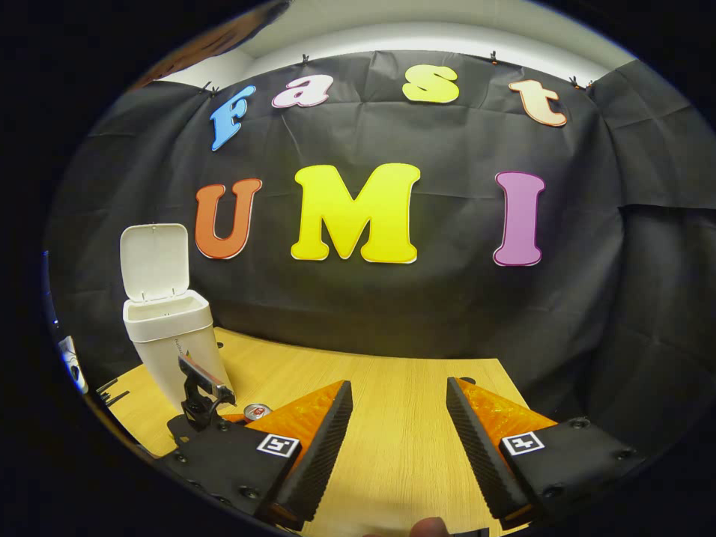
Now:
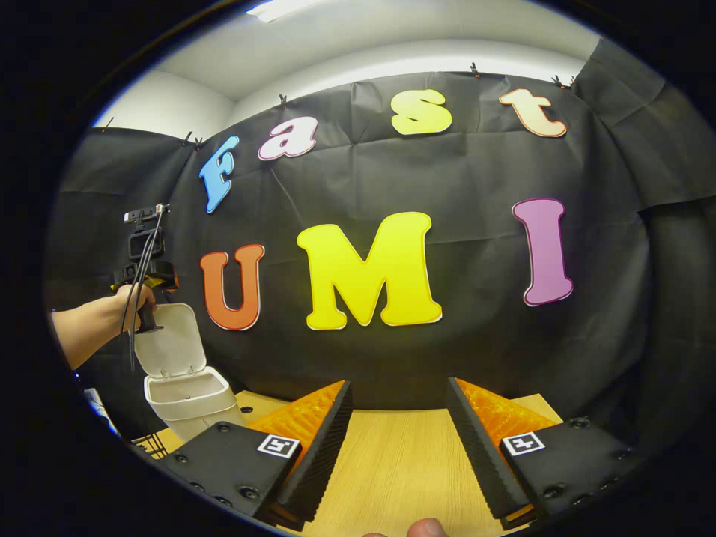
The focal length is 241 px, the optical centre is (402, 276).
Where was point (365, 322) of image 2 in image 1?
[345, 255]
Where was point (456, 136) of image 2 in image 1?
[459, 109]
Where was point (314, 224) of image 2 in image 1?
[314, 163]
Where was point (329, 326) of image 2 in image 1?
[311, 257]
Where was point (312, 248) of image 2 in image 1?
[308, 184]
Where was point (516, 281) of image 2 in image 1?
[488, 239]
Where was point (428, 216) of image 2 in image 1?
[419, 169]
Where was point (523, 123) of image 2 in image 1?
[526, 108]
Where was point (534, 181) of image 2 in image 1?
[522, 158]
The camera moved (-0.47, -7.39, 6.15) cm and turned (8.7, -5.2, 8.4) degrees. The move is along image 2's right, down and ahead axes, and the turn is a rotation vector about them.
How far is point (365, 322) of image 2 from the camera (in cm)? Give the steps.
Match in image 1: (345, 255)
Lens distortion: too large to triangulate
Depth ≈ 60.6 cm
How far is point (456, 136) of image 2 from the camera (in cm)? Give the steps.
Match in image 1: (459, 109)
Lens distortion: too large to triangulate
Depth ≈ 59.6 cm
